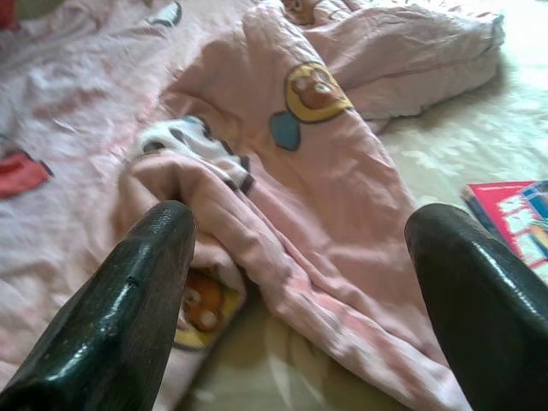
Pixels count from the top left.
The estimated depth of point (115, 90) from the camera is 39.3 cm.
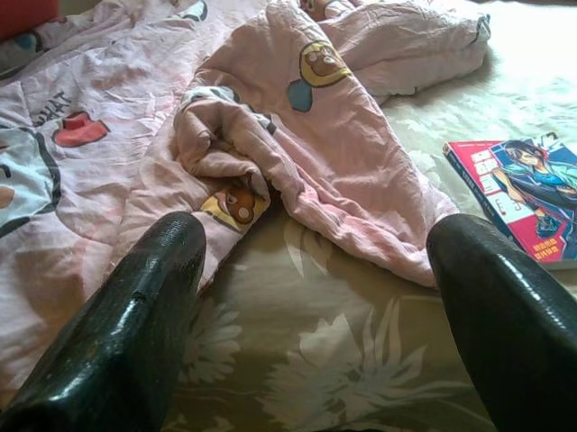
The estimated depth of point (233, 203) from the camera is 28.2 cm.
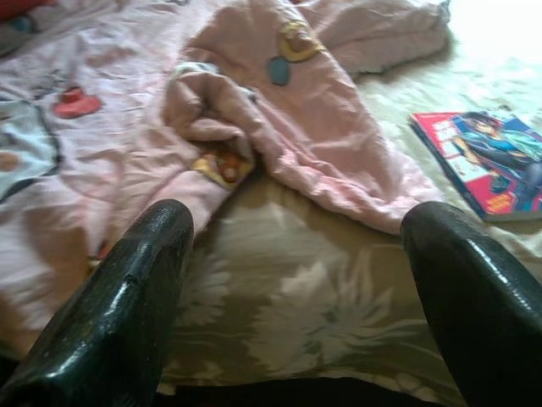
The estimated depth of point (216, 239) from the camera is 28.6 cm.
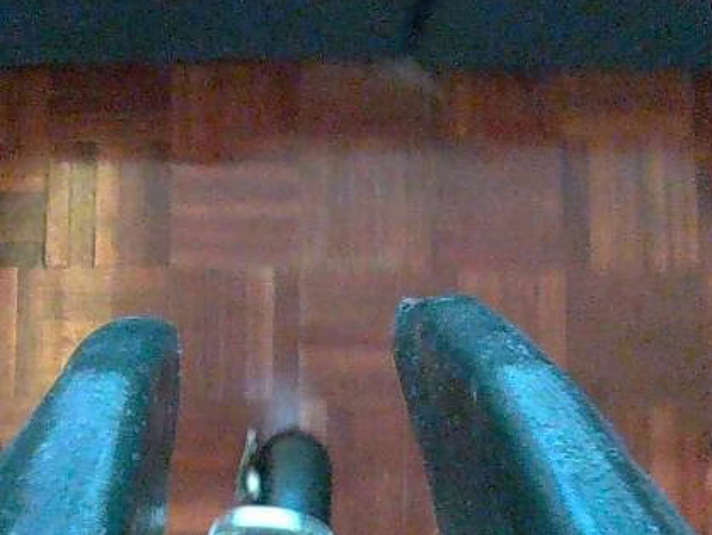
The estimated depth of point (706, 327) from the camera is 69.3 cm.
